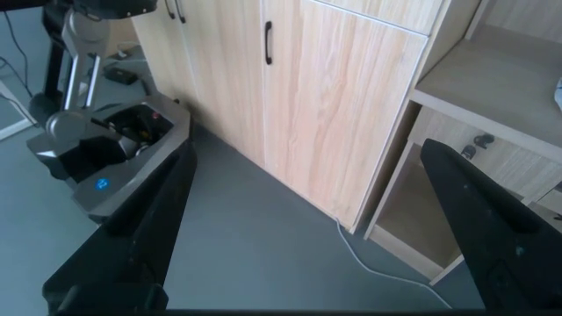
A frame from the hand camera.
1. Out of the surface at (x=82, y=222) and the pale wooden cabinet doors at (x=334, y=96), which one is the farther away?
The surface at (x=82, y=222).
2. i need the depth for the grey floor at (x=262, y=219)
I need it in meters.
Approx. 1.133 meters.
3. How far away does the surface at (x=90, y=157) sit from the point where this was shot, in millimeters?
Approx. 1138 millimeters.
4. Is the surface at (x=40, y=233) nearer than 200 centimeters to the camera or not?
Yes.
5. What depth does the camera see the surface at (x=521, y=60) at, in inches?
Approx. 27.0 inches.
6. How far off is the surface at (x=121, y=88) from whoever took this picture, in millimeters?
Approx. 1583 millimeters.
